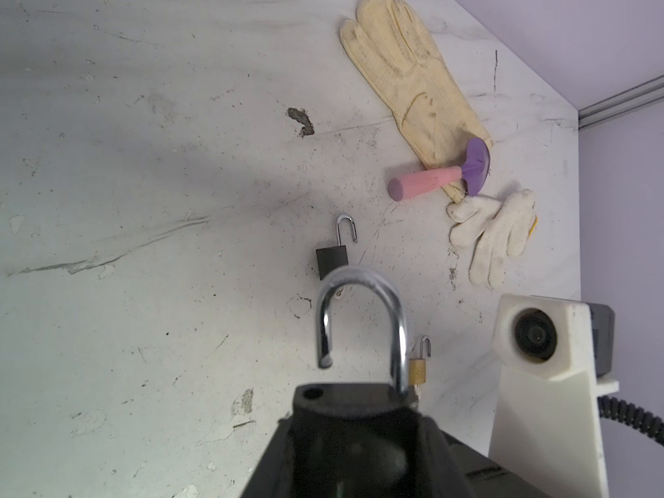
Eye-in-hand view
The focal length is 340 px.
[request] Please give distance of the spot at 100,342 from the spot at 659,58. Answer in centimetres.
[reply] The straight-line distance between the spot at 100,342 and the spot at 659,58 is 85.2 centimetres.
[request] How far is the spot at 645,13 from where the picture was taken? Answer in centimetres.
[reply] The spot at 645,13 appears at a camera distance of 47.5 centimetres.
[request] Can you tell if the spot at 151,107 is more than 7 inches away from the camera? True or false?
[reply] True.
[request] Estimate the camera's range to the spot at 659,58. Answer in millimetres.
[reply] In this image, the depth of the spot at 659,58 is roughly 537 millimetres.
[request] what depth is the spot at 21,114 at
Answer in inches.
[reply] The depth of the spot at 21,114 is 9.5 inches.
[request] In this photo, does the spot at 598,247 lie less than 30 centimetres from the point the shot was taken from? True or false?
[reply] False.
